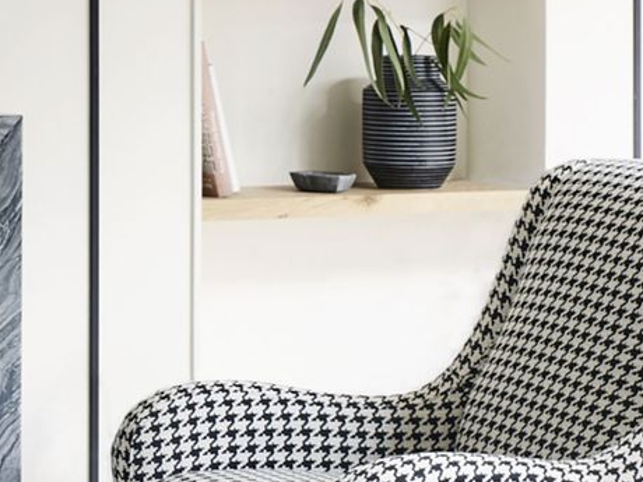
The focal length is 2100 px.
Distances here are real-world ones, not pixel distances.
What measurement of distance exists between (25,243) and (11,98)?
266 mm

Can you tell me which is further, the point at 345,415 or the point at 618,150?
the point at 618,150

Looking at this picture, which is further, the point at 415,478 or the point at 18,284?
the point at 18,284

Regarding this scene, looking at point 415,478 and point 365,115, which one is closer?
point 415,478

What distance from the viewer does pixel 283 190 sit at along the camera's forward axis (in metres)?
4.26

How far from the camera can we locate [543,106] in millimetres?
4309

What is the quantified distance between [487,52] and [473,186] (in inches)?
12.2

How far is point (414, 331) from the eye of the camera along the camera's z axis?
449 cm

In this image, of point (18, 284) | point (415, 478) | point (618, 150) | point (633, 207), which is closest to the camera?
point (415, 478)

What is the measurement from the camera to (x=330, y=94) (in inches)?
174

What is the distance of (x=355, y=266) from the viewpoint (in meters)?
4.45

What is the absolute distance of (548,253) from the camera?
127 inches

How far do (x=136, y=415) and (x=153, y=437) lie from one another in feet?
0.16

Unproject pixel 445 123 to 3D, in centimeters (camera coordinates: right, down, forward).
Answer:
(25, -24, 426)

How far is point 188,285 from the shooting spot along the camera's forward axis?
3.96 metres

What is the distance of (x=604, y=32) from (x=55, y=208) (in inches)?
48.8

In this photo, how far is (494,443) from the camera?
3175 mm

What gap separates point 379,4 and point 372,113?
1.03ft

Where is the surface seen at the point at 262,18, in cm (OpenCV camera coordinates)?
(-12, -46, 434)

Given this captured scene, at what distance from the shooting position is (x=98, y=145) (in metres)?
3.85

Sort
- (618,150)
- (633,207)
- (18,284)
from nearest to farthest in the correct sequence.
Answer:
(633,207)
(18,284)
(618,150)

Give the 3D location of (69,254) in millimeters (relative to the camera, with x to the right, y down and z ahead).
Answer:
(-464, 25, 3843)

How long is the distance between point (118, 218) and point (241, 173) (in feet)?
1.70
